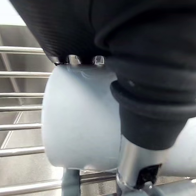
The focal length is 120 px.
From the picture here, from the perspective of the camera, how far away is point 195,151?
7.9cm

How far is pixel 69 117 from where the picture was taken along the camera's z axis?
8.5cm

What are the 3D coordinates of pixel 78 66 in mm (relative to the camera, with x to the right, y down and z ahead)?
(-14, -23, 93)

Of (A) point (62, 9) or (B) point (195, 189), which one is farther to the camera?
(B) point (195, 189)

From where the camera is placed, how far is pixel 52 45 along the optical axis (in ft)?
0.26

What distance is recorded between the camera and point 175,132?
2.37 inches

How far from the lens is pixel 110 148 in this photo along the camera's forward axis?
83 mm

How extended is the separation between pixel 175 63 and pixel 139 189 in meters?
0.08

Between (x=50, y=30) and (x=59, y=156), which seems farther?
(x=59, y=156)

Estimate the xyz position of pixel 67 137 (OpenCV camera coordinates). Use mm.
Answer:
(-20, 27, 86)

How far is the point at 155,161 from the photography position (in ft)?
0.23

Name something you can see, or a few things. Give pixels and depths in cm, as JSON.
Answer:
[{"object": "cup", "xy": [76, 122], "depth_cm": 8.5}]

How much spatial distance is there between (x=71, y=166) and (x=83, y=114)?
4.4cm

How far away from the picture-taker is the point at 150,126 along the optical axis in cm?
5.9

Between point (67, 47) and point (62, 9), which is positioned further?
point (67, 47)

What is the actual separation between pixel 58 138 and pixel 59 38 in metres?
0.06

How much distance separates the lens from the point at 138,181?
7.5cm
